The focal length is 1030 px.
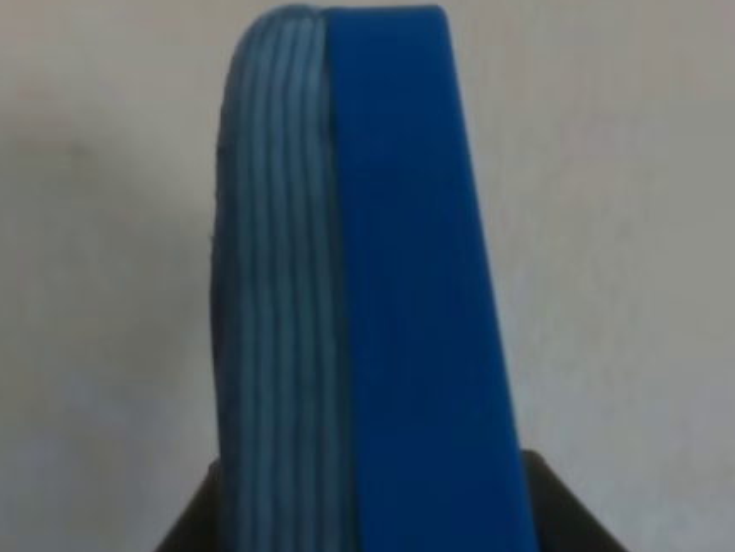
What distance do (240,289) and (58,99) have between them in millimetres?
141

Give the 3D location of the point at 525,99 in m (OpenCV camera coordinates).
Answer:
(0.032, -0.036, 0.215)

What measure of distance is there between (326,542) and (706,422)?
144 millimetres

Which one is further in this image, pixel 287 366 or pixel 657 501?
pixel 657 501

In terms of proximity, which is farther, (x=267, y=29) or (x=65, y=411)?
(x=65, y=411)

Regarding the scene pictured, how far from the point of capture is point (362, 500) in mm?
80

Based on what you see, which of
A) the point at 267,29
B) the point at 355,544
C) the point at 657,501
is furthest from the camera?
the point at 657,501

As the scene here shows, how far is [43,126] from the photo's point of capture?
214 millimetres

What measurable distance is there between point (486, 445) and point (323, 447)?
0.013 meters

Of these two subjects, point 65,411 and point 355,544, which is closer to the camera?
point 355,544

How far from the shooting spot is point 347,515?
0.260 ft

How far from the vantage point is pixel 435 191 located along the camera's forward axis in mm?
94

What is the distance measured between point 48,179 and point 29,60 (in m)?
0.026

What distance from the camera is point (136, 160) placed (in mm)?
213

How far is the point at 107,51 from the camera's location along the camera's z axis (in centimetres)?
21.6

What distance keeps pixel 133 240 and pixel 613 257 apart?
0.319 feet

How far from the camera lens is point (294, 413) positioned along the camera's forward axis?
0.274 ft

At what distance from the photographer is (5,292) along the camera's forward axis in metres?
0.208

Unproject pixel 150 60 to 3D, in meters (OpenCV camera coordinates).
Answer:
(-0.045, -0.045, 0.216)

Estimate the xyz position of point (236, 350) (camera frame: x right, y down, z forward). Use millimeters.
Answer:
(-11, 6, 87)

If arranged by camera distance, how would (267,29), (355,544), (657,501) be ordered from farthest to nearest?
(657,501)
(267,29)
(355,544)

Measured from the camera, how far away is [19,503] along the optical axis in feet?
0.663
